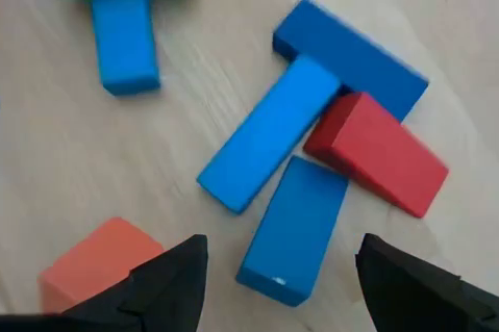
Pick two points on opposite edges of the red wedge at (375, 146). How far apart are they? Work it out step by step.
True size ≈ 6.4 cm
Endpoints: (324, 116), (442, 186)
Size in pixels = sqrt((442 - 324)^2 + (186 - 116)^2) = 137 px
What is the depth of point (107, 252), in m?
0.14
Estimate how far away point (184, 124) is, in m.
0.17
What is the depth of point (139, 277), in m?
0.07
